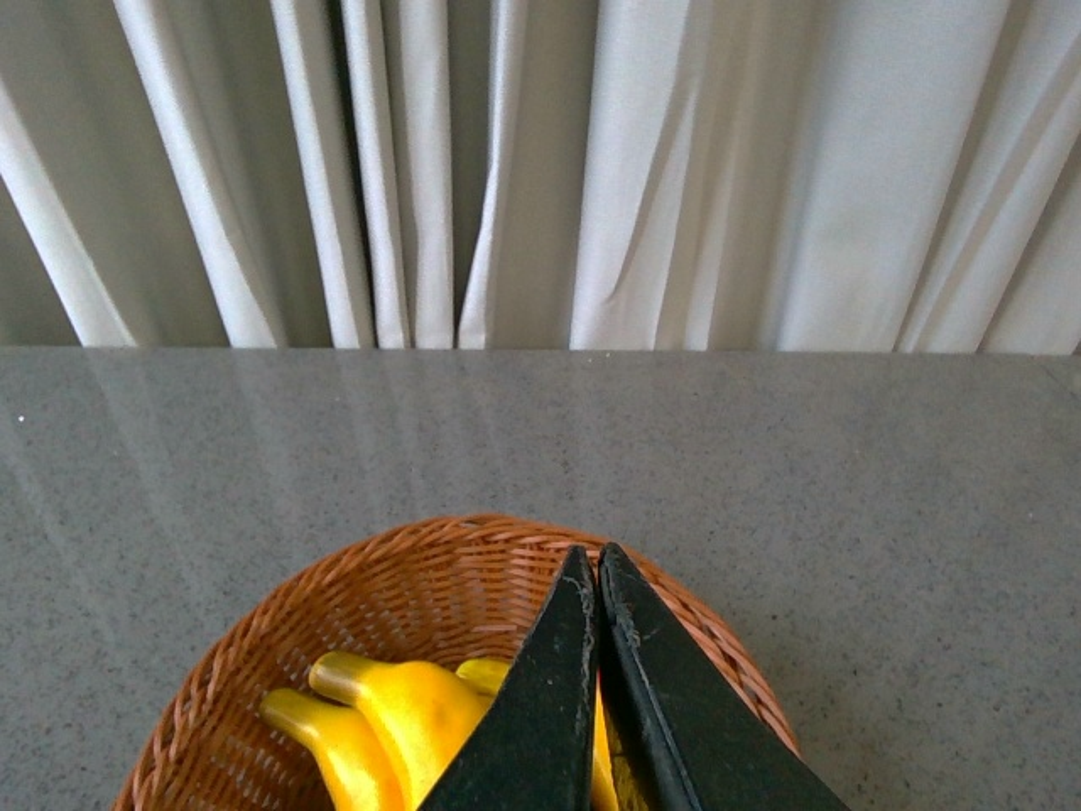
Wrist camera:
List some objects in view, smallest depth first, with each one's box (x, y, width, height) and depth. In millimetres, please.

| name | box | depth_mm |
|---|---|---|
| yellow banana | [309, 652, 179, 157] | 239 |
| yellow banana | [260, 689, 144, 122] | 249 |
| brown wicker basket | [113, 515, 684, 294] | 333 |
| white curtain | [0, 0, 1081, 353] | 482 |

